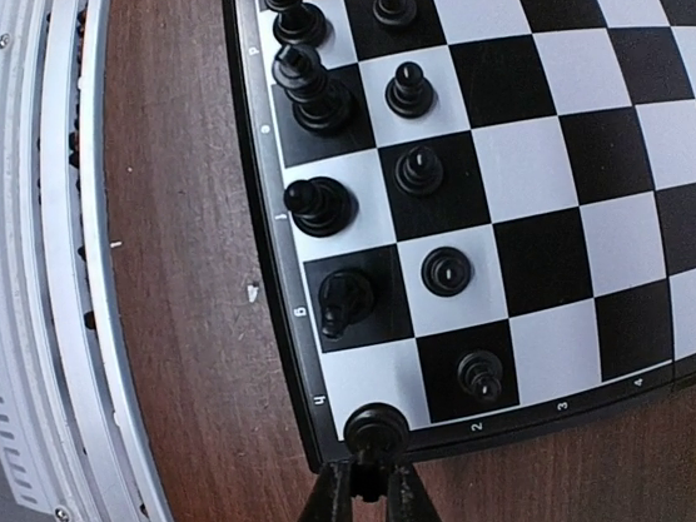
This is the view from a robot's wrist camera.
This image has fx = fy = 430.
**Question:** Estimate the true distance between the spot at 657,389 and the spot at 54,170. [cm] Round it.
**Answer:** 28

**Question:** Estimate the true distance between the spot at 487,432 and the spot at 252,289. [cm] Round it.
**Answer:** 10

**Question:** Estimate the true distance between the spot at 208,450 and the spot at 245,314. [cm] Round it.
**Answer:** 7

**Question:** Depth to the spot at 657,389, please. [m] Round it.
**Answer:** 0.12

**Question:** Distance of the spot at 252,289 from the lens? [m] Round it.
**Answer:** 0.16

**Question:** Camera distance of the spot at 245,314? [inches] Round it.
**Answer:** 6

